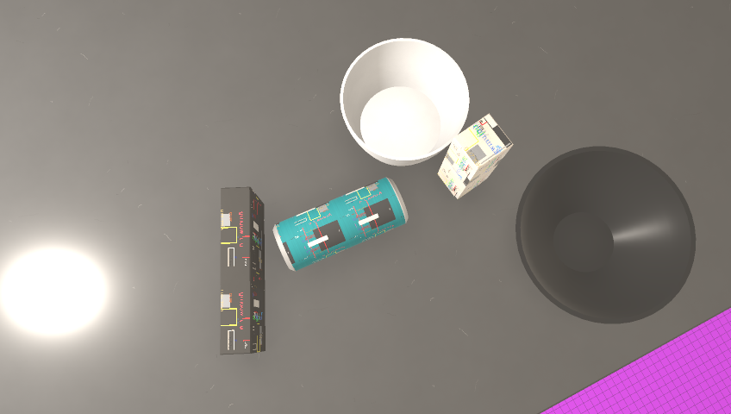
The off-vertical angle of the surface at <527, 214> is 34 degrees.
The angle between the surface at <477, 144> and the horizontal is 0 degrees.
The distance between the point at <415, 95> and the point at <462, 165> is 0.15 metres.
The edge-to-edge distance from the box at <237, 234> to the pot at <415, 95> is 0.11 metres.
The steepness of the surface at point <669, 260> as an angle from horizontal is 54 degrees.
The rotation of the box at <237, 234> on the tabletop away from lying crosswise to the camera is 88 degrees.
